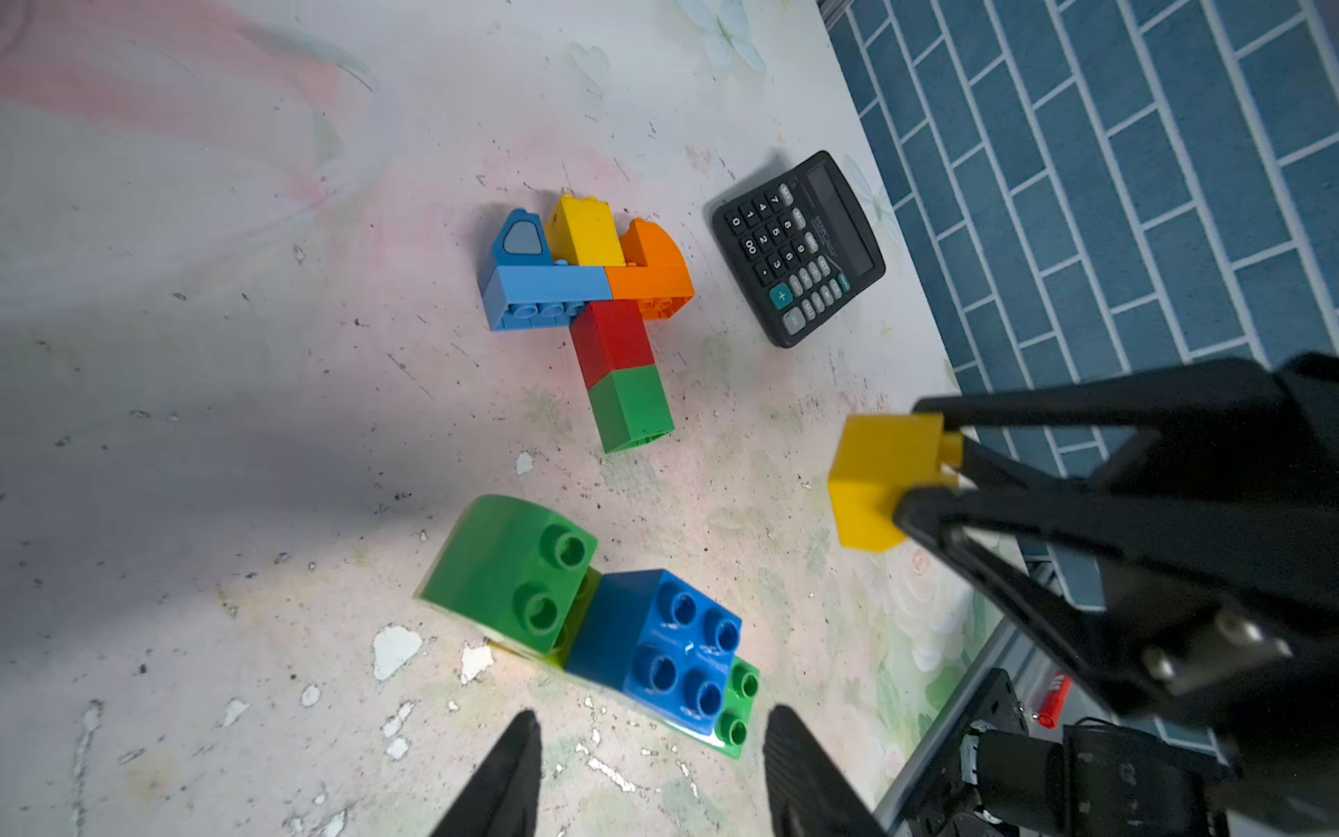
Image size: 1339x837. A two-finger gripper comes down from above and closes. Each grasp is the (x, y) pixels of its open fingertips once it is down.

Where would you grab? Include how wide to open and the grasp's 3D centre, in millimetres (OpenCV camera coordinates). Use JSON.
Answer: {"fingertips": [[410, 506], [577, 617]], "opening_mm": 61, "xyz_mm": [-47, 34, 144]}

